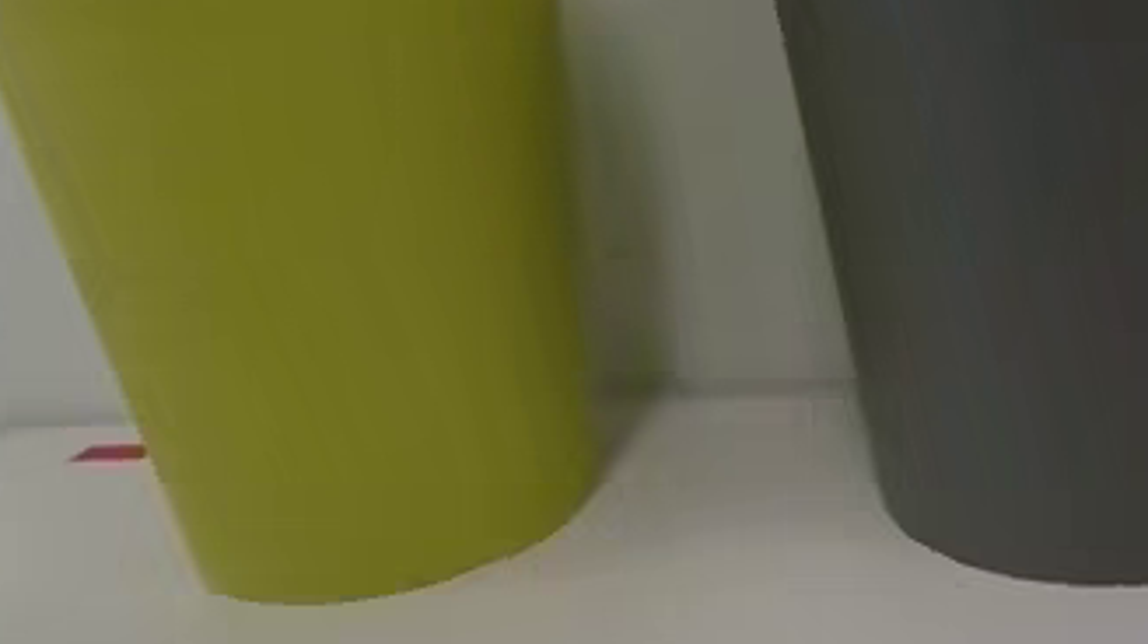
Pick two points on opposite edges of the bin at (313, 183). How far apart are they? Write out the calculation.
Real size ≈ 16.2 cm
Edges: (72, 262), (569, 179)
Size in pixels = √((569 - 72)² + (262 - 179)²) = 504 px
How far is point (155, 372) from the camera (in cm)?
44.3
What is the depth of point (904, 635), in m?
0.382
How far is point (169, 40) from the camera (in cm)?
37.4
